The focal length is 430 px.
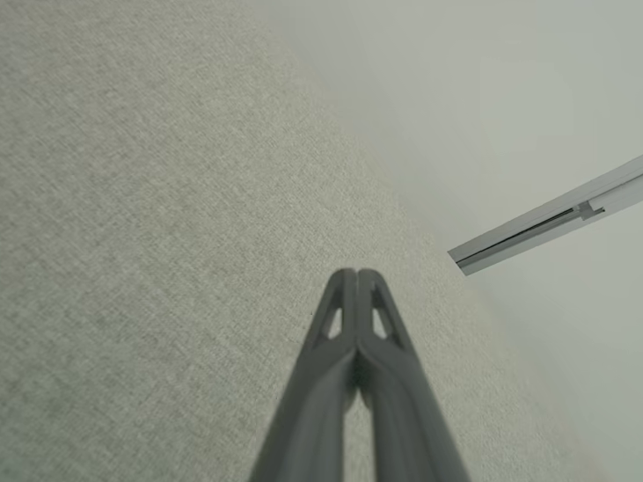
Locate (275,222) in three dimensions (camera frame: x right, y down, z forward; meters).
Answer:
(-0.024, -0.010, 0.240)

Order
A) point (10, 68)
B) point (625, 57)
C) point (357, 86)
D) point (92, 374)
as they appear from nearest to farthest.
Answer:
point (92, 374) < point (10, 68) < point (625, 57) < point (357, 86)

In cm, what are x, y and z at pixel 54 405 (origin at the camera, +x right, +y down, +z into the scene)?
(-7.8, 4.8, 13.2)

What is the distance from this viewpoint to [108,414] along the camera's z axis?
0.140m

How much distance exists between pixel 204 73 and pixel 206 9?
0.241 ft

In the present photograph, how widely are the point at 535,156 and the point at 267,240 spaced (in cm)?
56.3

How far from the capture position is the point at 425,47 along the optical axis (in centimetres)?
62.2

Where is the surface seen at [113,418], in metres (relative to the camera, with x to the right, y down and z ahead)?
(-0.065, 0.056, 0.141)

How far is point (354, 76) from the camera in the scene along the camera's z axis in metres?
0.677

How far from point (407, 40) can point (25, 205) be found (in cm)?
59.3

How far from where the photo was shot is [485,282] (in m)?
0.777

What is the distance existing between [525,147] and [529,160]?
0.023m

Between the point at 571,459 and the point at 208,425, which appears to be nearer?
the point at 208,425

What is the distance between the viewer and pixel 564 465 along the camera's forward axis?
0.383 meters

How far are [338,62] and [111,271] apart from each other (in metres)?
0.597

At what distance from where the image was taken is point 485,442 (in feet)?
0.942

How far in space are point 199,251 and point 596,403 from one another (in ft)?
3.113

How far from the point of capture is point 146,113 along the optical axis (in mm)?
212

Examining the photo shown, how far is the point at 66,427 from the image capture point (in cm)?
13.2

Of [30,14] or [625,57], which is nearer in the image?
[30,14]

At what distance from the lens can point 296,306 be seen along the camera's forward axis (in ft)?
0.724

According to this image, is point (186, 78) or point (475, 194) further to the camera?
point (475, 194)

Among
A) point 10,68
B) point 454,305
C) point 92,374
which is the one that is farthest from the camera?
point 454,305
